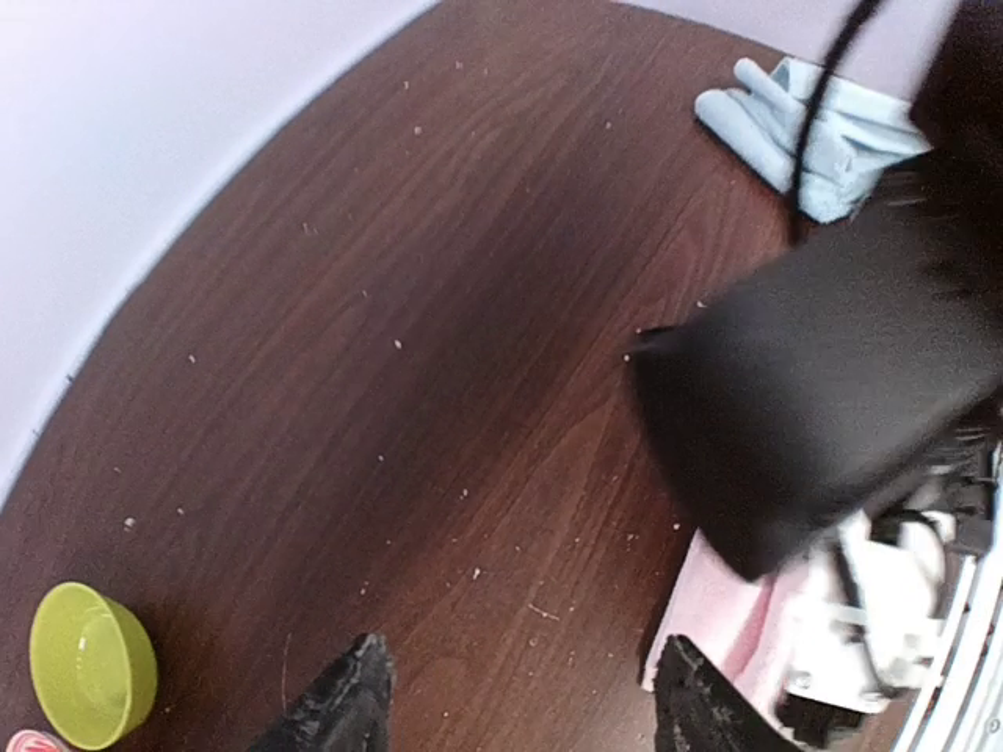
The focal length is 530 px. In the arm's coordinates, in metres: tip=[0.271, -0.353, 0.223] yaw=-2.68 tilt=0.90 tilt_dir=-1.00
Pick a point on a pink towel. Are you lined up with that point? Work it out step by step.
Pink towel: pixel (743, 622)
Where the gripper would land, going straight down: (567, 649)
Gap right in the picture ≈ 0.099 m
Gap up in the picture ≈ 0.009 m
Picture right, in the arm's axes = (cos(yaw), sin(yaw)) = (cos(-2.68), sin(-2.68)) = (-0.895, -0.445)
Picture up, in the arm's axes = (-sin(yaw), cos(yaw)) = (0.445, -0.895)
Move = gap right × picture right + gap up × picture up = 0.099 × (-0.895, -0.445) + 0.009 × (0.445, -0.895) = (-0.085, -0.052) m
New position = tip + move = (0.271, -0.353) + (-0.085, -0.052) = (0.186, -0.405) m
Length of the move = √((-0.085)² + (-0.052)²) = 0.100 m
Lined up (within 0.02 m)? 0.100 ≥ 0.02, so no
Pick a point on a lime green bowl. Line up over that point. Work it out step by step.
Lime green bowl: pixel (91, 650)
Where the gripper would land, going straight down: (567, 649)
Gap right in the picture ≈ -0.339 m
Gap up in the picture ≈ -0.046 m
Picture right, in the arm's axes = (cos(yaw), sin(yaw)) = (cos(-2.68), sin(-2.68)) = (-0.895, -0.445)
Picture up, in the arm's axes = (-sin(yaw), cos(yaw)) = (0.445, -0.895)
Move = gap right × picture right + gap up × picture up = -0.339 × (-0.895, -0.445) + (-0.046) × (0.445, -0.895) = (0.283, 0.192) m
New position = tip + move = (0.271, -0.353) + (0.283, 0.192) = (0.554, -0.161) m
Length of the move = √(0.283² + 0.192²) = 0.342 m
Already lined up (within 0.02 m)? 0.342 ≥ 0.02, so no
